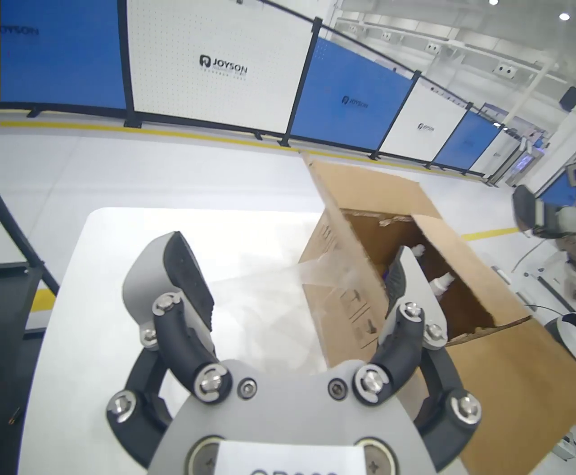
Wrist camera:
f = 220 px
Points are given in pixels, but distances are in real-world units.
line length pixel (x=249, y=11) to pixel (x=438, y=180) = 3.47 metres
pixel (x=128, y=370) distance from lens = 0.26 metres
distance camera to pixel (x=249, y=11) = 1.59 metres
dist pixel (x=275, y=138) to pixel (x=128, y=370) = 2.64 metres
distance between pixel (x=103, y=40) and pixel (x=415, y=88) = 3.19 metres
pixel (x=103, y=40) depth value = 1.38 metres
